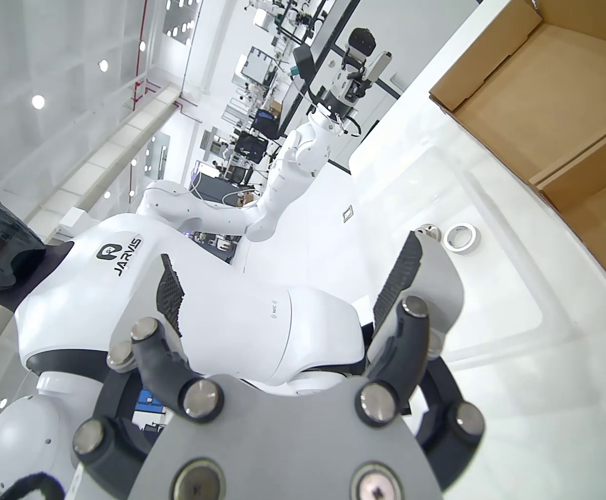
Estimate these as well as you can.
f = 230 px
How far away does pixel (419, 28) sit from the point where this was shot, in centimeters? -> 70.0
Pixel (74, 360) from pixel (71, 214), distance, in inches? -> 196.9
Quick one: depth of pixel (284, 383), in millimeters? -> 507
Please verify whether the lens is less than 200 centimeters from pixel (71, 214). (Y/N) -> N
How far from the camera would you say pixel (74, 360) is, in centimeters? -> 29.2
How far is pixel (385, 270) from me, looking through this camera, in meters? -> 0.509
